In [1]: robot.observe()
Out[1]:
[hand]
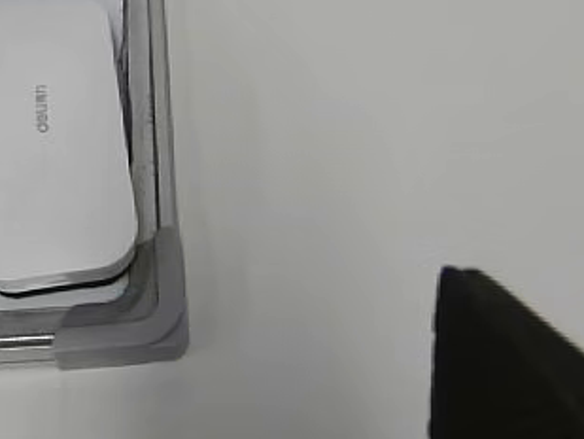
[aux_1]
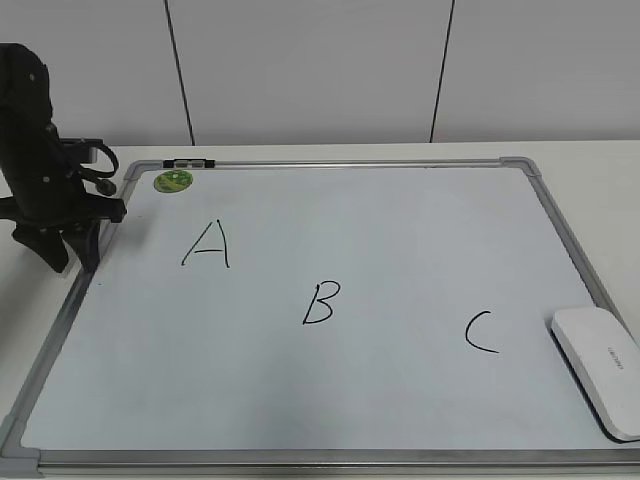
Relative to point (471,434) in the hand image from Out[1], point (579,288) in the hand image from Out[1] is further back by 26 cm.
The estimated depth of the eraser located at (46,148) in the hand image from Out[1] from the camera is 35 cm.
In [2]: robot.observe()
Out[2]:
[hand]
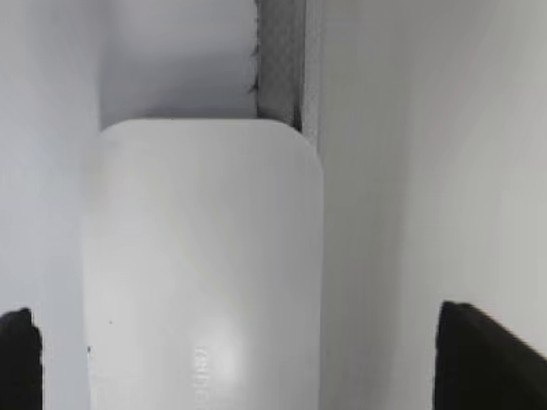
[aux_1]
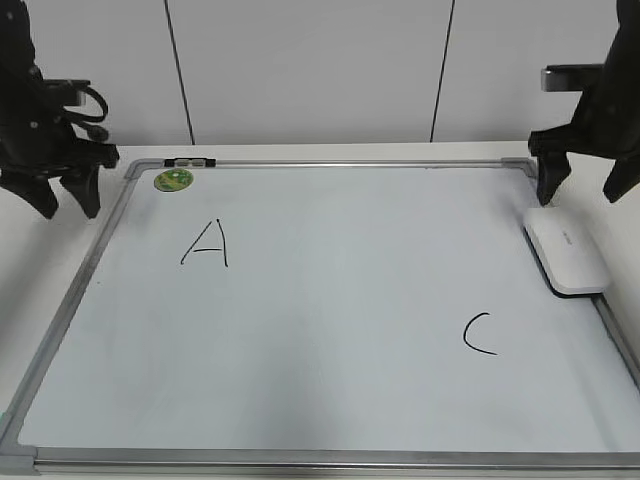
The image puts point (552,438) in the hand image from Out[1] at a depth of 9 cm.
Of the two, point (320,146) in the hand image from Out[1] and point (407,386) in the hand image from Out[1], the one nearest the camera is point (407,386) in the hand image from Out[1].
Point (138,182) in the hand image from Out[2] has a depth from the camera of 20 cm.
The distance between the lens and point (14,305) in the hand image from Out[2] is 22 cm.
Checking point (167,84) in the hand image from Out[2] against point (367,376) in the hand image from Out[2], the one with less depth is point (167,84) in the hand image from Out[2].
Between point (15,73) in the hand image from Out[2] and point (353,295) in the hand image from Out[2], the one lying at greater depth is point (353,295) in the hand image from Out[2].
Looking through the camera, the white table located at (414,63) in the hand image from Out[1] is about 42 cm away.
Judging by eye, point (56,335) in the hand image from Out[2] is 22 cm from the camera.
